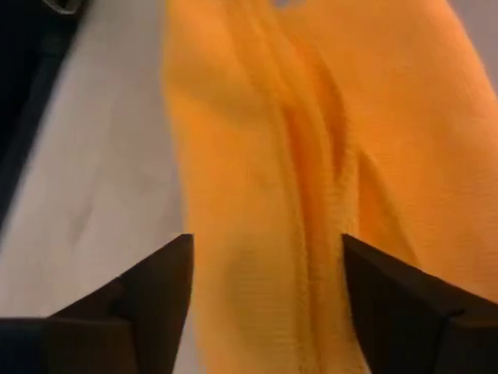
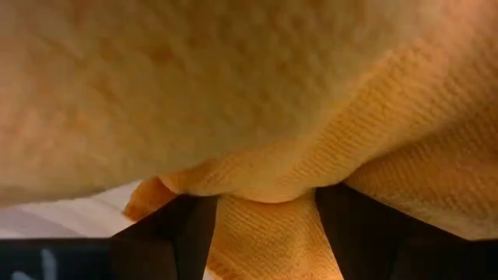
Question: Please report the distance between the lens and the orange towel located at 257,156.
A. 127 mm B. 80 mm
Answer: B

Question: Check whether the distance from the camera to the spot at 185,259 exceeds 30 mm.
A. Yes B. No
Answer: A

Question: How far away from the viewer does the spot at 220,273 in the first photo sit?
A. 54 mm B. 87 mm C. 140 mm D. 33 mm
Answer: C

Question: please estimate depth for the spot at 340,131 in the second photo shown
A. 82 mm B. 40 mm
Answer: A

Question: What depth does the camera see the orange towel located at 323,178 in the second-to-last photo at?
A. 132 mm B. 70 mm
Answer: A

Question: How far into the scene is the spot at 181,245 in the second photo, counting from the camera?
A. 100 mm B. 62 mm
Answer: B

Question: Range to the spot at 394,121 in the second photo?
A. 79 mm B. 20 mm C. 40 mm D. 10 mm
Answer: A

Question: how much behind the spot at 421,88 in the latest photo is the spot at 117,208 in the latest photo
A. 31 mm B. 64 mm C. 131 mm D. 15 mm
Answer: B

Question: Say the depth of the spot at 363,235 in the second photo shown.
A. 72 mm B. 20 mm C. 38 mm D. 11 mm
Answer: A

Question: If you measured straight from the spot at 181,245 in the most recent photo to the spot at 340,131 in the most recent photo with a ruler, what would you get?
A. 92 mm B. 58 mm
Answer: B

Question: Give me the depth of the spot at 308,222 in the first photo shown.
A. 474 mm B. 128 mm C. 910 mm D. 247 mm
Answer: B

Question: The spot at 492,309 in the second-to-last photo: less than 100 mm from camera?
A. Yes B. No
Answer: A

